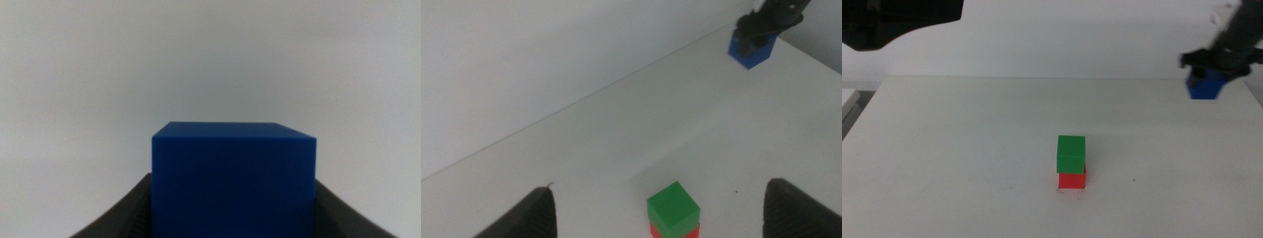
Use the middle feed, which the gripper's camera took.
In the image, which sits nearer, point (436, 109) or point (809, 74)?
point (436, 109)

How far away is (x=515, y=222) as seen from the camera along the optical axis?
0.093m

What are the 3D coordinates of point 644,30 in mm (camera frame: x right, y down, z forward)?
(26, -184, 768)

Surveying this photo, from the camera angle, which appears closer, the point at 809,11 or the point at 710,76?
the point at 710,76

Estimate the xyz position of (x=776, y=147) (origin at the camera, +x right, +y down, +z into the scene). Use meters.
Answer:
(0.257, 0.051, 0.650)

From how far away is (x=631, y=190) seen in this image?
0.626 metres

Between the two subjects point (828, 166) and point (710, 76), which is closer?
point (828, 166)

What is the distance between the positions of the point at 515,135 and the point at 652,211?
0.352 meters

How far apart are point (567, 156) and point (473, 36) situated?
0.254 m

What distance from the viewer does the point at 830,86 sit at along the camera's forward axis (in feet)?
2.422

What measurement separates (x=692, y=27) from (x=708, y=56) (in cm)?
7.8

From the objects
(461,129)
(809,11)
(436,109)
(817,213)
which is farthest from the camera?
(809,11)

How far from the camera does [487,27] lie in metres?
0.564

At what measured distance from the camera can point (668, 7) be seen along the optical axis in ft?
2.528

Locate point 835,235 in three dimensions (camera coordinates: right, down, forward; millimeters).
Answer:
(45, 26, 81)

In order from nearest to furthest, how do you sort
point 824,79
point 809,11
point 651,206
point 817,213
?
1. point 817,213
2. point 651,206
3. point 824,79
4. point 809,11

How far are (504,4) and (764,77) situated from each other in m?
0.522

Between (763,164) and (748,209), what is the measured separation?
92 mm

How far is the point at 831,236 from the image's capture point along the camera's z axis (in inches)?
3.17

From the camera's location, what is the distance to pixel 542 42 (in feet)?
2.091

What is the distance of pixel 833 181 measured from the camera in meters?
0.597

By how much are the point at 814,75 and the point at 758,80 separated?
0.377 ft

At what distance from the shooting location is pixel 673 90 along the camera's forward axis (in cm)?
78.4
